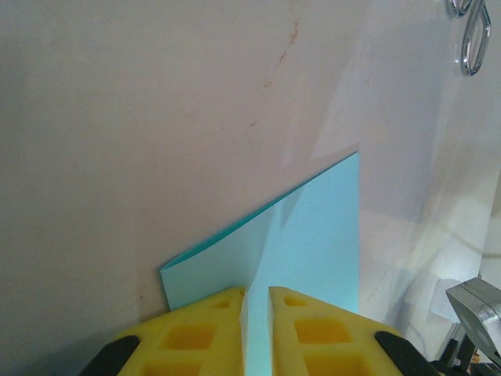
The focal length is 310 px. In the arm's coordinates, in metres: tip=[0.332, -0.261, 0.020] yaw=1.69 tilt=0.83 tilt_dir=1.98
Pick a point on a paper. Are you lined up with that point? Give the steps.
Paper: pixel (296, 244)
Going straight down, the gripper lands at: (245, 296)
Gap right in the picture: about 0.025 m
Gap up in the picture: about 0.009 m
Picture right, in the arm's axes = (cos(yaw), sin(yaw)) = (cos(1.69), sin(1.69)) = (-0.119, 0.993)
Picture up, in the arm's axes = (-sin(yaw), cos(yaw)) = (-0.993, -0.119)
Move = gap right * picture right + gap up * picture up = 0.025 * (-0.119, 0.993) + 0.009 * (-0.993, -0.119) = (-0.012, 0.024) m
Goal = tip + move = (0.332, -0.261) + (-0.012, 0.024) = (0.320, -0.237) m
Length of the move = sqrt((-0.012)^2 + 0.024^2) = 0.027 m
Lined up (within 0.02 m)? 0.027 >= 0.02, so no
